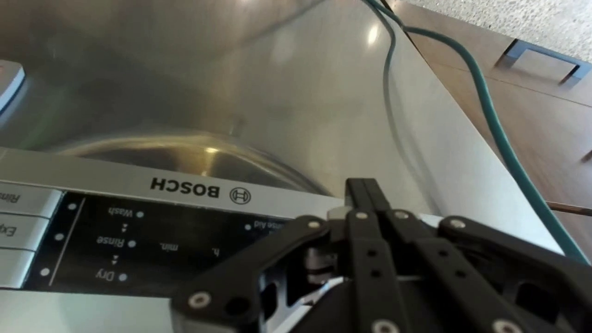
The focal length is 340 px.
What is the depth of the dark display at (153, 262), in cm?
16.1
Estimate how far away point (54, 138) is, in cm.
19.7
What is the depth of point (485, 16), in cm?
86.1
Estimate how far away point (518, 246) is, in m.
0.107
